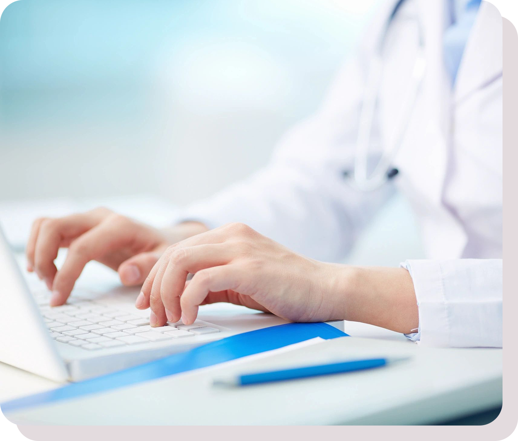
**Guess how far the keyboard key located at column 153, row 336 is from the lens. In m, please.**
Around 0.642 m.

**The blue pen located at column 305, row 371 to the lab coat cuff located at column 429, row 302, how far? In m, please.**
Around 0.155 m.

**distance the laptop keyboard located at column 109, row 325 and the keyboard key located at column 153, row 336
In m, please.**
Around 0.061 m.

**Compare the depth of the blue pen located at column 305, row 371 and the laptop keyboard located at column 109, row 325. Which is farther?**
The laptop keyboard.

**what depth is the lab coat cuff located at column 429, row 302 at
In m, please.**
Around 0.664 m.

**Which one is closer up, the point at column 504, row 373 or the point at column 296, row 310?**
The point at column 504, row 373.

